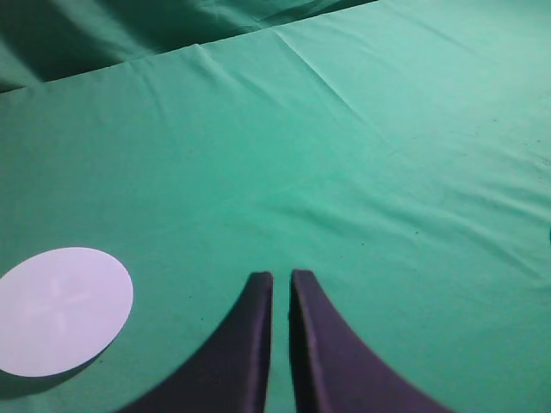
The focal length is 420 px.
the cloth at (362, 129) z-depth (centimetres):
50.8
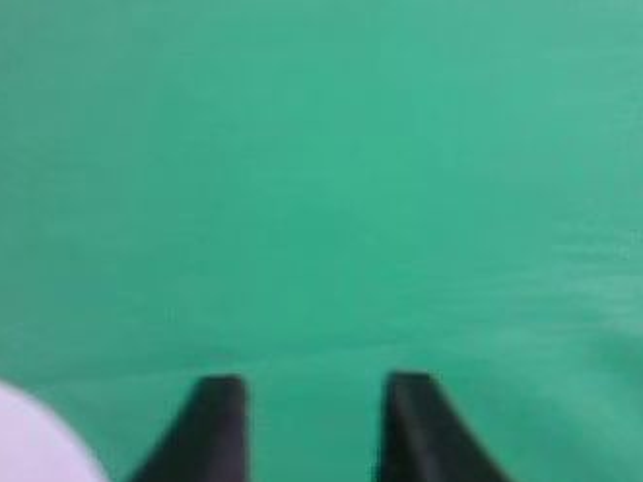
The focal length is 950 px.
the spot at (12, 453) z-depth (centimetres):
24.4
